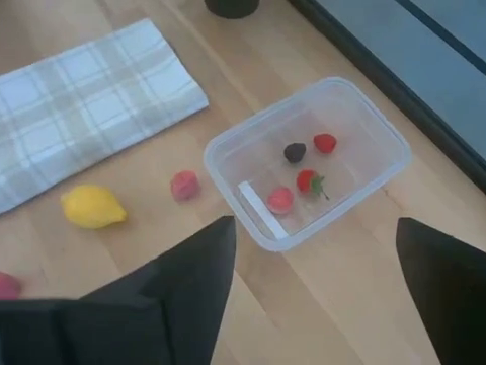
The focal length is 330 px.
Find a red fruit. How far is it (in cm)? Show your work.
Pixel: (280, 198)
Opposite edges: (266, 200), (293, 200)
Size in the image = 293 - 266 = 27 px
Actual size ≈ 3.0 cm
Distance = focal length × actual size / size in the image = 330 × 3.0 / 27 = 36.7 cm
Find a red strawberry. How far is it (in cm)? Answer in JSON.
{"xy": [325, 142], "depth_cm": 39.1}
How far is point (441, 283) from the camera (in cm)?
8.1
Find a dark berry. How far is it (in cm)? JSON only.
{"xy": [296, 148], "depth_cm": 38.3}
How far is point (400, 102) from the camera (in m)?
0.438
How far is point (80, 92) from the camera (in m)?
0.383
